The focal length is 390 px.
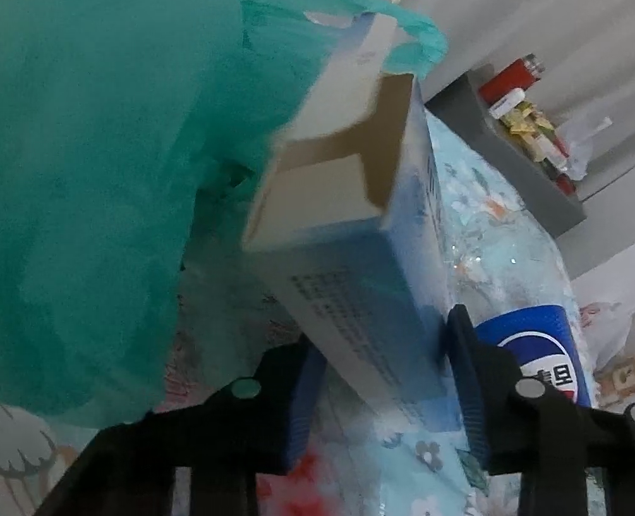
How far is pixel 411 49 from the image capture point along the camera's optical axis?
152 millimetres

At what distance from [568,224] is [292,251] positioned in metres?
1.255

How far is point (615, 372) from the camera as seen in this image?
1132 mm

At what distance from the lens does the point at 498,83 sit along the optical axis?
0.867m

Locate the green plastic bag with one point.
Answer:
(54,148)

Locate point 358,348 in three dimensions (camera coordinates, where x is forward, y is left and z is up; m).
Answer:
(0.093, -0.010, -0.022)

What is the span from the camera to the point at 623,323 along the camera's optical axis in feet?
3.740

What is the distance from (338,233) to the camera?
6.3cm

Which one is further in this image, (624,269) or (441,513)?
(624,269)

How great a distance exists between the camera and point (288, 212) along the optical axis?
0.067 meters

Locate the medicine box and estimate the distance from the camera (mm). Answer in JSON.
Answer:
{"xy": [357, 224], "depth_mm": 62}

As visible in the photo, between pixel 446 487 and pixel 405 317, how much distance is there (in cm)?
12.5

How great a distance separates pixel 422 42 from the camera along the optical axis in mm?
152

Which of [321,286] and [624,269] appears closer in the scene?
[321,286]

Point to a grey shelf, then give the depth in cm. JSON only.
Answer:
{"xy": [521, 161], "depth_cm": 85.0}

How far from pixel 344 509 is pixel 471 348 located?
86 mm

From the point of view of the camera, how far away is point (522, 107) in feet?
2.982

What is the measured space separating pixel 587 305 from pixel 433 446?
4.676 feet

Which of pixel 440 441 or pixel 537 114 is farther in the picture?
pixel 537 114

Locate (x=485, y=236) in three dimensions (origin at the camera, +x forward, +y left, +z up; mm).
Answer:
(293, -135, 16)
